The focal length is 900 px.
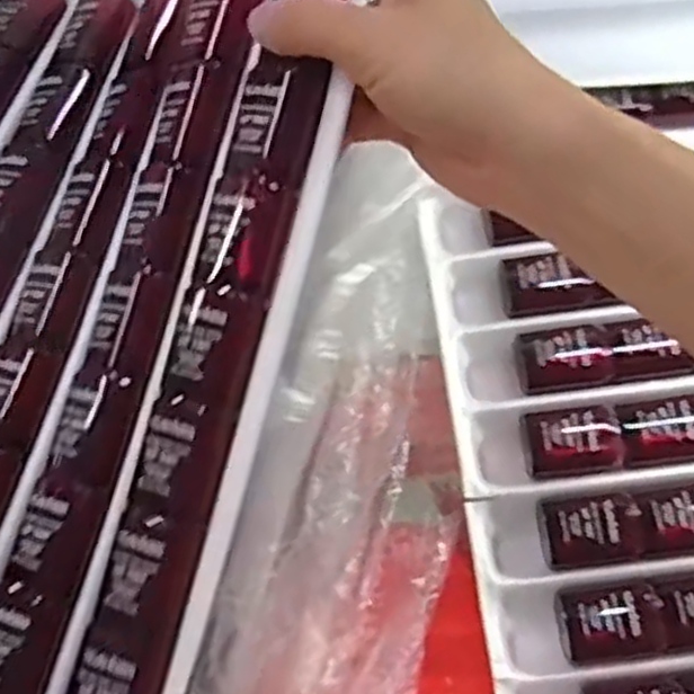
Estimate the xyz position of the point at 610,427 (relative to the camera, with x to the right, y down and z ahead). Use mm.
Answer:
(125, 39, 421)

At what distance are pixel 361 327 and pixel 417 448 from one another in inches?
2.70

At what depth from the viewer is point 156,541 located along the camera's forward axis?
303 mm

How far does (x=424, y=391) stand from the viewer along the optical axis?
1.490 feet

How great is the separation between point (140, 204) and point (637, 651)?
27.9 cm

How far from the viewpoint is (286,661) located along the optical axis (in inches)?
14.72

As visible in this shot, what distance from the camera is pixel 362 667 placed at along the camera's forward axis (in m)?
0.395

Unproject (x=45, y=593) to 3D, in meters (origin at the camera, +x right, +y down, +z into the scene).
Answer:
(-0.104, 0.086, 0.314)

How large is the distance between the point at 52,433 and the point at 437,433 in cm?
19.6

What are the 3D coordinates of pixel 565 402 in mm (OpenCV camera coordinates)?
(106, 28, 431)

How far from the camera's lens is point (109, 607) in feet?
1.000

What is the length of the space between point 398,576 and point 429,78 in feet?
0.762

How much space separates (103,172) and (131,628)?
6.94 inches

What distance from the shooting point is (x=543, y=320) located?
438 millimetres

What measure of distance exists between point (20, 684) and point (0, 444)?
0.086 meters

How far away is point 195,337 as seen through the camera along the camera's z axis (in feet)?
1.020

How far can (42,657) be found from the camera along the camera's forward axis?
0.308 meters

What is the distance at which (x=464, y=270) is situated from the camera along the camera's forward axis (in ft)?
1.531
